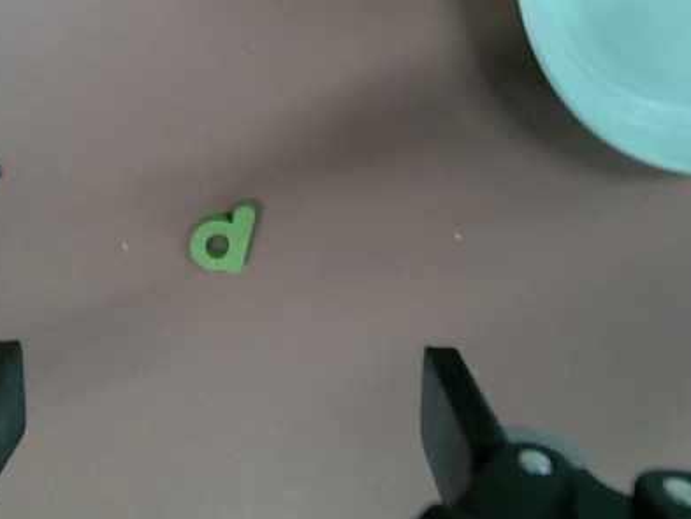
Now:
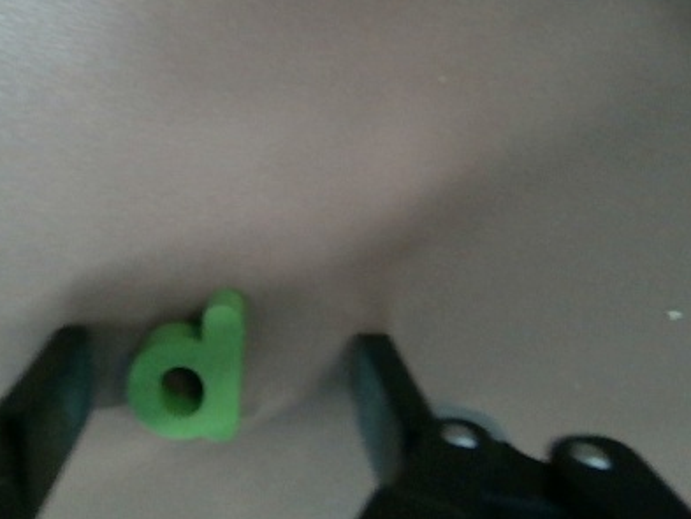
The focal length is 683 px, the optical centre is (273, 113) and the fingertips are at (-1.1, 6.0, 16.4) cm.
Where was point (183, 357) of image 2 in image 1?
[221, 230]
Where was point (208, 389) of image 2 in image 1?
[231, 247]
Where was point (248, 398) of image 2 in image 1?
[251, 254]
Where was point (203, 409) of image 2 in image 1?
[226, 256]
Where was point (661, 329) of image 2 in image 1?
[451, 244]
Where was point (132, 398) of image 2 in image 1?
[192, 246]
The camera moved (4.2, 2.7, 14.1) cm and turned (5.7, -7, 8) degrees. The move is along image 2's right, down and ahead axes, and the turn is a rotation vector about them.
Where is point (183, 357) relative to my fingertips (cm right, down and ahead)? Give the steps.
Same point in image 1: (221, 230)
Lens distortion: small
Corrected for the turn = (221, 230) rotated by (-5.7, 7, -8) degrees = (326, 302)
Disparity in x = 326 - 183 = 143 px
Pixels from centre = 326 - 273 = 53 px
Depth = (focal length * move right - pixels from centre * move ahead) / disparity = (683 * 4.2 - 53 * 14.1) / 143 = (2868.6 - 747.3) / 143 = 2121.3 / 143 = 14.8 cm
Right of the camera = (x - centre x) * depth / focal length = (183 - 273) * 14.8 / 683 = -2.0 cm
Down from the camera = (y - centre y) * depth / focal length = (357 - 113) * 14.8 / 683 = 5.3 cm
From the fingertips = (right, down, depth) - fingertips = (-2.0, 5.3, 14.8) - (-1.1, 6.0, 16.4) = (-0.9, -0.7, -1.6) cm
Between the fingers? yes
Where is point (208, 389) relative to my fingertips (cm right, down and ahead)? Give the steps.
Same point in image 1: (231, 247)
Lens distortion: small
Corrected for the turn = (231, 247) rotated by (-5.7, 7, -8) degrees = (339, 318)
Disparity in x = 339 - 208 = 131 px
Pixels from centre = 339 - 273 = 66 px
Depth = (focal length * move right - pixels from centre * move ahead) / disparity = (683 * 4.2 - 66 * 14.1) / 131 = (2868.6 - 930.6) / 131 = 1938 / 131 = 14.8 cm
Right of the camera = (x - centre x) * depth / focal length = (208 - 273) * 14.8 / 683 = -1.4 cm
Down from the camera = (y - centre y) * depth / focal length = (389 - 113) * 14.8 / 683 = 6.0 cm
From the fingertips = (right, down, depth) - fingertips = (-1.4, 6.0, 14.8) - (-1.1, 6.0, 16.4) = (-0.3, 0.0, -1.6) cm
Between the fingers? yes
